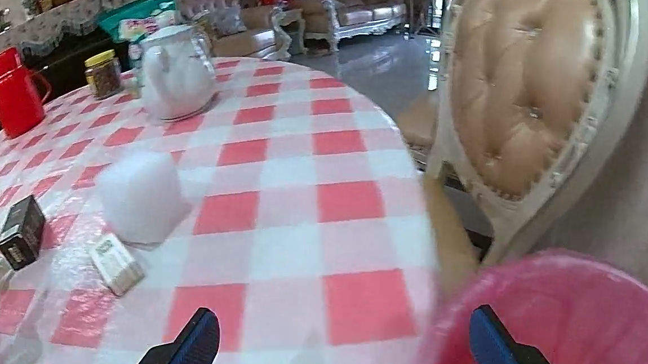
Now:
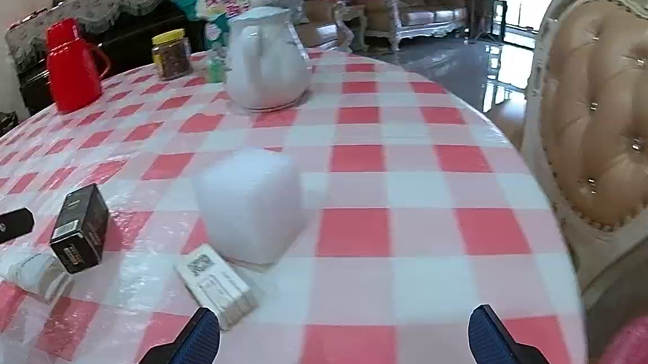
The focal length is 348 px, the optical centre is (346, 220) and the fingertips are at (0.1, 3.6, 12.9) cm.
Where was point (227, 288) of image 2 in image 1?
[119, 261]
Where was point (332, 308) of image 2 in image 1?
[201, 273]
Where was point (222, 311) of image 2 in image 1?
[115, 279]
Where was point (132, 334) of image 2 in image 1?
[59, 308]
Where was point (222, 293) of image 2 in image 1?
[116, 266]
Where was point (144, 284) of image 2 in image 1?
[68, 270]
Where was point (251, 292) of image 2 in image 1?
[137, 264]
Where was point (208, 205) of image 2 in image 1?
[106, 200]
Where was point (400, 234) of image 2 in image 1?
[266, 211]
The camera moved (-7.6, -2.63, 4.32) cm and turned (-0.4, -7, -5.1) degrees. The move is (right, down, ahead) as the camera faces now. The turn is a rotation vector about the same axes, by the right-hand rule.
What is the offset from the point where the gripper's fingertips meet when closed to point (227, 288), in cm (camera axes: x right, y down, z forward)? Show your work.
Match in image 1: (119, 261)
Lens distortion: too large to triangulate
Depth ≈ 21.1 cm
Right of the camera ≈ -7.6 cm
Down from the camera ≈ 4.4 cm
From the fingertips = (right, down, depth) - fingertips = (-7.6, 4.4, 21.1) - (0.1, 3.6, 12.9) = (-7.7, 0.8, 8.2) cm
Is that point where the fingertips would close? no
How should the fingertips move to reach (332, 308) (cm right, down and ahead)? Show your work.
Match in image 1: (201, 273)
Lens distortion: too large to triangulate
Depth ≈ 21.8 cm
Right of the camera ≈ -0.9 cm
Down from the camera ≈ 5.7 cm
From the fingertips = (right, down, depth) - fingertips = (-0.9, 5.7, 21.8) - (0.1, 3.6, 12.9) = (-1.0, 2.1, 8.9) cm
Is that point where the fingertips would close? no
